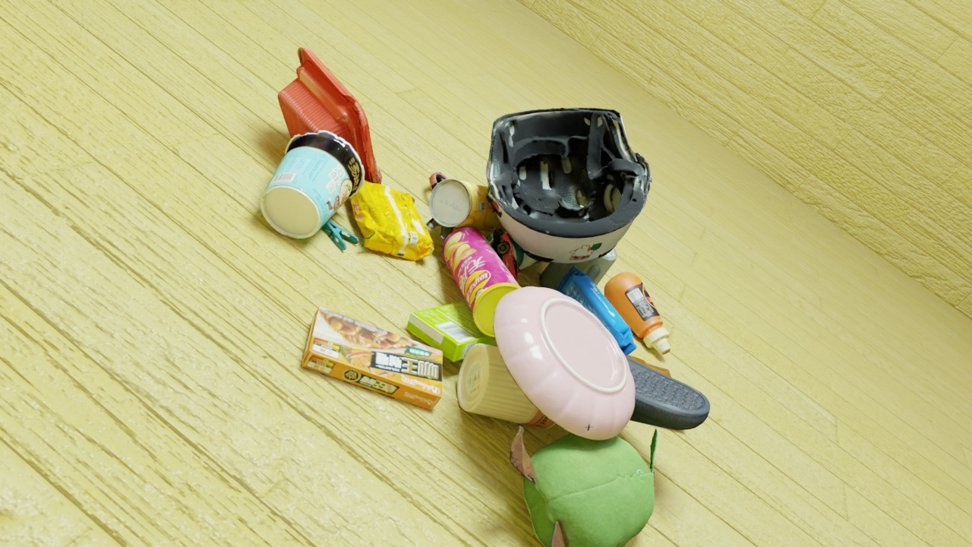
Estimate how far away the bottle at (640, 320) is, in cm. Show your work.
Edge pixels: (613, 276), (669, 350)
Physical span ≈ 15.3 cm
Apparent span = √((669 - 613)² + (350 - 276)²) = 93 px
Focal length ≈ 700 px
Depth = focal length · physical span / apparent span = 700 · 15.3 / 93 = 115.2 cm
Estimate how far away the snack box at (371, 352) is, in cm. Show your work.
Edge pixels: (307, 338), (442, 385)
Physical span ≈ 15.7 cm
Apparent span = √((442 - 307)² + (385 - 338)²) = 143 px
Depth = focal length · physical span / apparent span = 700 · 15.7 / 143 = 76.9 cm
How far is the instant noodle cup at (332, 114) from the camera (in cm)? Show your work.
Edge pixels: (289, 83), (380, 181)
Physical span ≈ 19.0 cm
Apparent span = √((380 - 289)² + (181 - 83)²) = 134 px
Depth = focal length · physical span / apparent span = 700 · 19.0 / 134 = 99.3 cm
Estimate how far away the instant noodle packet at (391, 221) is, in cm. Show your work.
Edge pixels: (351, 197), (431, 252)
Physical span ≈ 13.7 cm
Apparent span = √((431 - 351)² + (252 - 197)²) = 97 px
Depth = focal length · physical span / apparent span = 700 · 13.7 / 97 = 98.9 cm
